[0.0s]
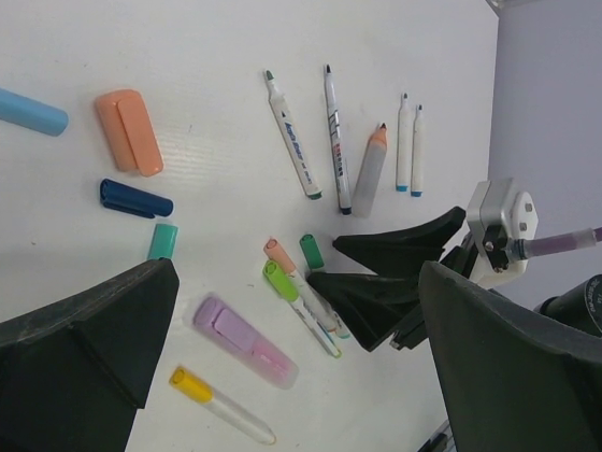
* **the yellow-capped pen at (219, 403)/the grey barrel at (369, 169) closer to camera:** The yellow-capped pen
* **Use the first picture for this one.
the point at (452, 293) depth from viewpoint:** 5 inches
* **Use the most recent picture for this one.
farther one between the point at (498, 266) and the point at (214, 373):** The point at (214, 373)
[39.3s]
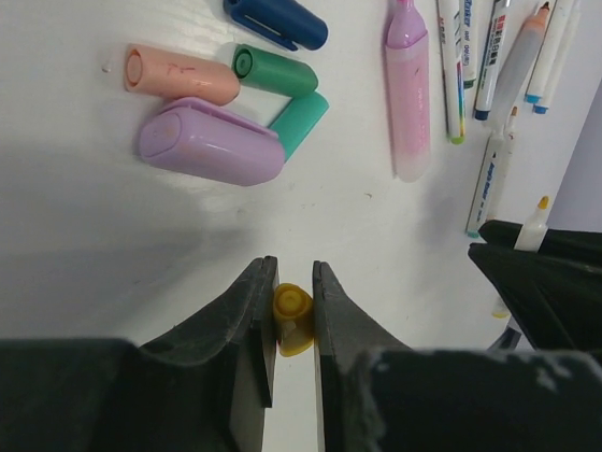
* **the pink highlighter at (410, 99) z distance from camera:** 8 inches
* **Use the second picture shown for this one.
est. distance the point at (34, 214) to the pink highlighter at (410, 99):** 6 inches
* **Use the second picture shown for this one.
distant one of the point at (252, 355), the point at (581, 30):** The point at (581, 30)
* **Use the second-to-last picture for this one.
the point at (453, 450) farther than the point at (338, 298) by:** 13 inches
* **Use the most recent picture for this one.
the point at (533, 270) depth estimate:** 9 inches
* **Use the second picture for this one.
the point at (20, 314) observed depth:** 4 inches
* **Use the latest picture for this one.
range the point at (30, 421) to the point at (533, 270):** 10 inches
